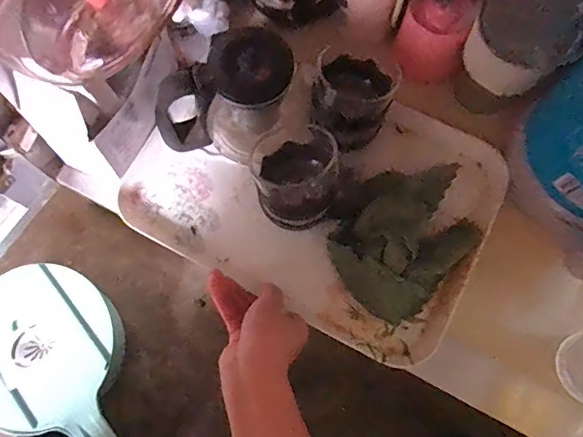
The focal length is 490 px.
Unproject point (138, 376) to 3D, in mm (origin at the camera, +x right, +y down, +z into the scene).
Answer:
(-184, 191, 581)

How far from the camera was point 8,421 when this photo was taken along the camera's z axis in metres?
0.494

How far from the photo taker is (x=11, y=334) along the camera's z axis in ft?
1.696

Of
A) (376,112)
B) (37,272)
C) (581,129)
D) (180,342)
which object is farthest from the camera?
(180,342)

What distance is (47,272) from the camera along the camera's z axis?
53.6 centimetres

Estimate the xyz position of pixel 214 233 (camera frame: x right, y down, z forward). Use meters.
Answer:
(-0.079, 0.016, 0.496)

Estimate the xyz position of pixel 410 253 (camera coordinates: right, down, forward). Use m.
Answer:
(0.108, 0.032, 0.449)

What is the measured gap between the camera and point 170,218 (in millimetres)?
502

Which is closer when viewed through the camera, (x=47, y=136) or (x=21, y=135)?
(x=21, y=135)

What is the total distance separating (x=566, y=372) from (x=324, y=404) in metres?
0.258

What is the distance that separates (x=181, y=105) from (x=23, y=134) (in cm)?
16.5

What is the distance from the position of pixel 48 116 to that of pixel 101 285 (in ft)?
0.762

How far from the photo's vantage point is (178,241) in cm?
49.2

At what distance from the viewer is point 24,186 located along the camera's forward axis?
47.1 cm

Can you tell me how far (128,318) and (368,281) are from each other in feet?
1.047

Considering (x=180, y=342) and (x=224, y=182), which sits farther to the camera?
(x=180, y=342)

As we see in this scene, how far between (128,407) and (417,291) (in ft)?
1.203

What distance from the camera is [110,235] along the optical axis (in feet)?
2.019

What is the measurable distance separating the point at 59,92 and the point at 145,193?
129 millimetres

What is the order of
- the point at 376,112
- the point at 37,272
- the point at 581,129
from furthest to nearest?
the point at 37,272 → the point at 376,112 → the point at 581,129

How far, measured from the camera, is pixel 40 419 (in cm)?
49.7

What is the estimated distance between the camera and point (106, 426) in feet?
1.662

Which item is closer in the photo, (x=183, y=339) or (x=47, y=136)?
(x=47, y=136)
